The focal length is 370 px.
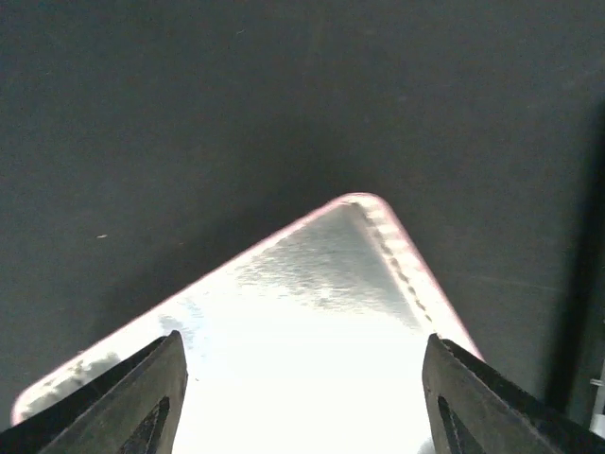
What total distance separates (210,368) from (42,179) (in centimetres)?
13.3

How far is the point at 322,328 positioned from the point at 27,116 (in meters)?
0.191

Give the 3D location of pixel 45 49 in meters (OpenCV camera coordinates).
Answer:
(-0.136, -0.095, 0.193)

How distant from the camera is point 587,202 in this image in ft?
0.669

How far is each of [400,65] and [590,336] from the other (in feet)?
0.570

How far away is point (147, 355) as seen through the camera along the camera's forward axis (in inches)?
3.15

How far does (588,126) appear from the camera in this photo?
0.672 ft

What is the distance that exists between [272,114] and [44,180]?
0.124 metres

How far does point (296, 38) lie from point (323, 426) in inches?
8.17

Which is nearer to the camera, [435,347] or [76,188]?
[435,347]

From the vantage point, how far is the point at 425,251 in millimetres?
201

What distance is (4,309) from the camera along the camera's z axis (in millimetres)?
191

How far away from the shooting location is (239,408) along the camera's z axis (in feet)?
0.636

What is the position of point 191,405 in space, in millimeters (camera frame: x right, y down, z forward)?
(-59, 92, 193)

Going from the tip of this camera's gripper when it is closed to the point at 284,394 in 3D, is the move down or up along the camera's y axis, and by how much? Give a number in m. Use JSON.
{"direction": "down", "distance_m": 0.054}

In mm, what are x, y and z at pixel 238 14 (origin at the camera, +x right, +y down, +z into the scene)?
(-35, -115, 198)

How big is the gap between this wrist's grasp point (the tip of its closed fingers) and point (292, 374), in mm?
108

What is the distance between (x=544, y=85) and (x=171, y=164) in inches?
8.21

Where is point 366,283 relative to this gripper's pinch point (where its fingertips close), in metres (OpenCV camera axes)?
(0.032, -0.005, 0.101)

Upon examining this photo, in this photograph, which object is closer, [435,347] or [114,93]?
[435,347]

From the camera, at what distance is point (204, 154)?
7.71 inches

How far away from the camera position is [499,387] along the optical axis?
67 millimetres

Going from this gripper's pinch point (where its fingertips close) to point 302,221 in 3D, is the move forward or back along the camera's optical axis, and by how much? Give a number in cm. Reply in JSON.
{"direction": "forward", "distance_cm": 5.6}

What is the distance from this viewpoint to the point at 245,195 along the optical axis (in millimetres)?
196
